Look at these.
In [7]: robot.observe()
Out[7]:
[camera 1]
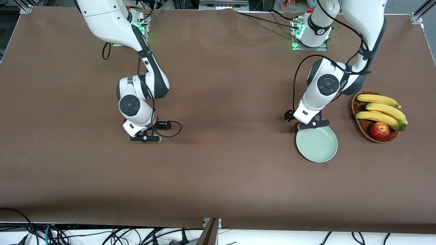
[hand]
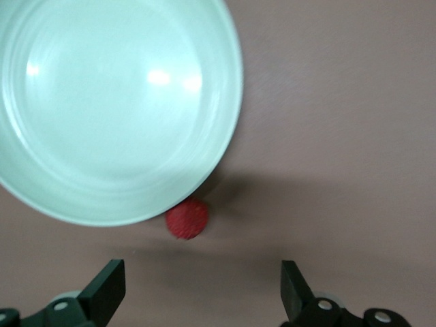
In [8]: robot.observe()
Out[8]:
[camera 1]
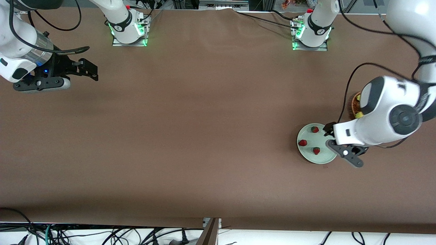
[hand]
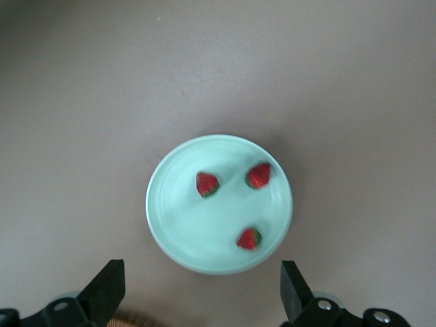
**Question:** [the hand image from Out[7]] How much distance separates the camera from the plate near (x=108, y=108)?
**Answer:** 0.19 meters.

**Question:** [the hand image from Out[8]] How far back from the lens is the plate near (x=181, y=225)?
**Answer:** 0.38 meters.

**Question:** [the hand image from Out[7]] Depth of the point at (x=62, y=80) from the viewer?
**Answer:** 0.19 meters.

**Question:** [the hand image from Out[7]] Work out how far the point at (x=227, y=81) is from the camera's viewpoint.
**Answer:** 0.18 meters.

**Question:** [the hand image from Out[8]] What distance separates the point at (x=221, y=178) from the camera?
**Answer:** 0.37 meters.

